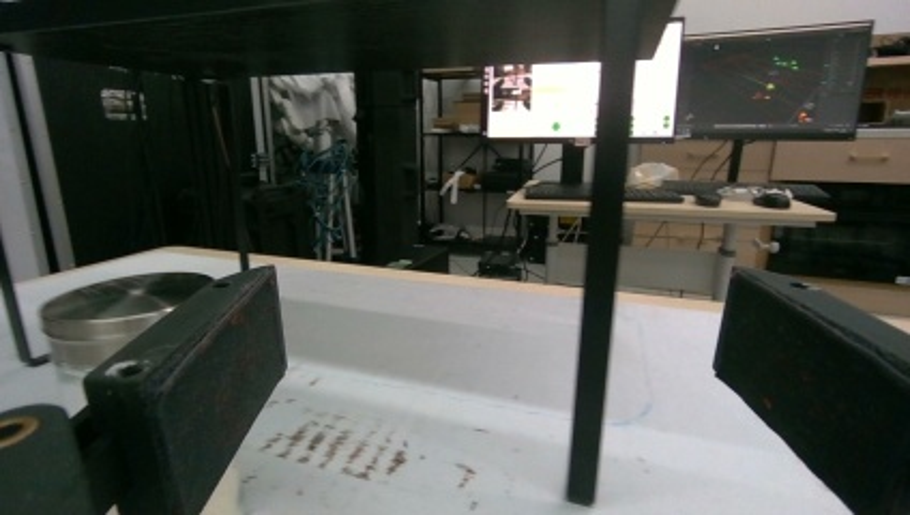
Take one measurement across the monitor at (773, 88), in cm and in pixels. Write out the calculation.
Actual size ≈ 30.2 cm
Edge pixels: (773, 31), (773, 138)
Size in pixels = 138 - 31 = 107 px
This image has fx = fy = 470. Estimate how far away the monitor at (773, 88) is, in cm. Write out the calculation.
Depth = focal length · actual size / size in pixels = 470 · 30.2 / 107 = 132.7 cm
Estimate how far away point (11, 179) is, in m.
1.486
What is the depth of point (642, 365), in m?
0.315
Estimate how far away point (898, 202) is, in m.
2.006
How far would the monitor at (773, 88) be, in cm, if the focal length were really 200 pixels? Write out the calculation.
Depth = focal length · actual size / size in pixels = 200 · 30.2 / 107 = 56.4 cm
